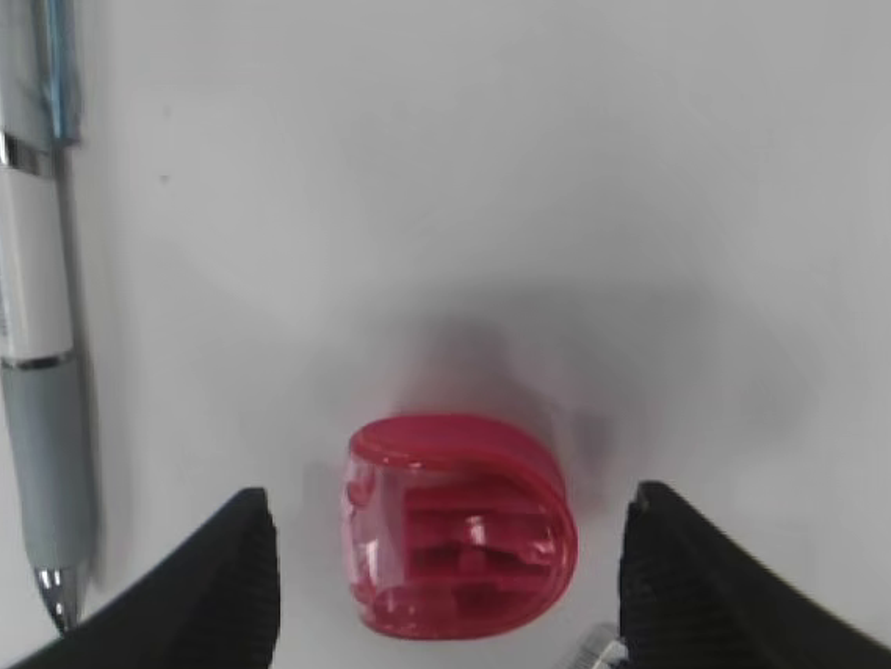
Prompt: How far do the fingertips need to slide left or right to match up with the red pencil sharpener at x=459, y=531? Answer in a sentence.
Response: The left/right gap between the gripper fingers and the red pencil sharpener at x=459, y=531 measures 0.1 inches right.

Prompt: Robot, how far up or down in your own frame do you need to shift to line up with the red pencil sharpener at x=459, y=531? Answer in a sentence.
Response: The gripper's vertical error to the red pencil sharpener at x=459, y=531, expressed in its own frame, is 0.4 inches down.

